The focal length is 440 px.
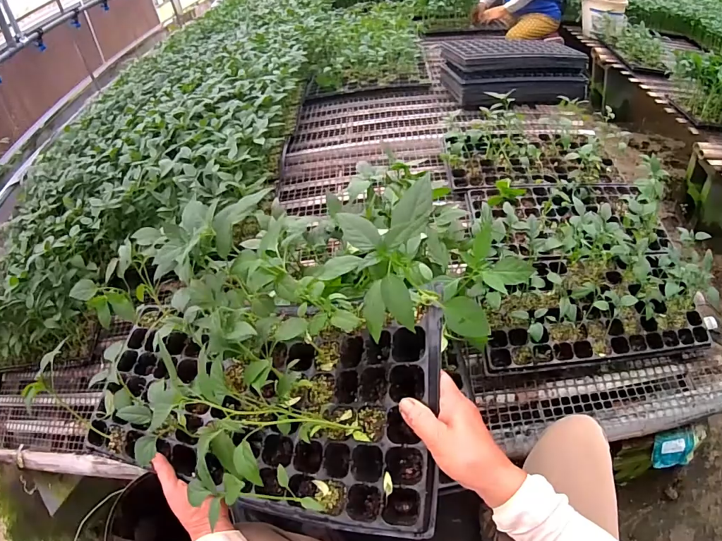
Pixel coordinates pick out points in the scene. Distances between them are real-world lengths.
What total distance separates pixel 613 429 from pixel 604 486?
0.263m

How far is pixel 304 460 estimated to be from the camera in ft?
1.591

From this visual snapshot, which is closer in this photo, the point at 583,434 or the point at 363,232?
the point at 363,232

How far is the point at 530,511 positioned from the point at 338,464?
22.6 centimetres

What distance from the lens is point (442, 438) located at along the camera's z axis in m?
0.371

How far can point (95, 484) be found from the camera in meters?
0.942

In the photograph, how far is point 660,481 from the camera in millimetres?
808

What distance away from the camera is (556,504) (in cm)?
32.4

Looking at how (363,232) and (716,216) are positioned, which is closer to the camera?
(363,232)

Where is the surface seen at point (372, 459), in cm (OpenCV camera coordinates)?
(1.1, 19.7, 42.6)

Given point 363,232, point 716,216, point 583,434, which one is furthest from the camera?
point 716,216

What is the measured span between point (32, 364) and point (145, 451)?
1.055 m

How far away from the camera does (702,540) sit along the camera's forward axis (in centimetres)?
66.6

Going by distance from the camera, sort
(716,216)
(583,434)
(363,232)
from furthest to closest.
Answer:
(716,216)
(583,434)
(363,232)

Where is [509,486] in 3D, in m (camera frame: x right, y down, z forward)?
(0.132, 0.191, 0.338)

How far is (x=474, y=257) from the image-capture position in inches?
24.88

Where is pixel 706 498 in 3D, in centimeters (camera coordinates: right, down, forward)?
(89.1, 56.8, 73.4)

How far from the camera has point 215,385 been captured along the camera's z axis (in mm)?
420

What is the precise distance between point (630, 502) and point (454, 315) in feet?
2.893

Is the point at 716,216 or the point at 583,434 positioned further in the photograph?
the point at 716,216

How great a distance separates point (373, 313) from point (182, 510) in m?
0.377

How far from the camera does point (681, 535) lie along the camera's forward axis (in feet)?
2.283

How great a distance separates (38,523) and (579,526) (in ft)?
5.476
